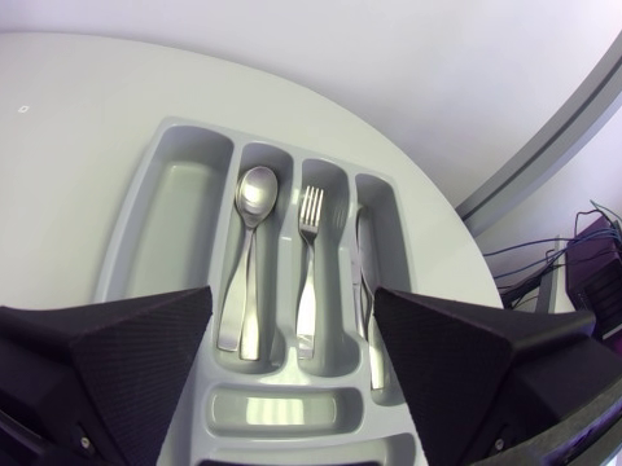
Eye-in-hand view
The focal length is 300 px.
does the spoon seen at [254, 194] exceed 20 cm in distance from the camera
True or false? True.
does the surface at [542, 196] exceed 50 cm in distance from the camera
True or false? True.
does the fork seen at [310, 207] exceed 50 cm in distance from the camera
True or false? False.
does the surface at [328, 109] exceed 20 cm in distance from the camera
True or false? True.
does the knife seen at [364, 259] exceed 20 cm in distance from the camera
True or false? True.
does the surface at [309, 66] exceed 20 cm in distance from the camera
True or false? True.
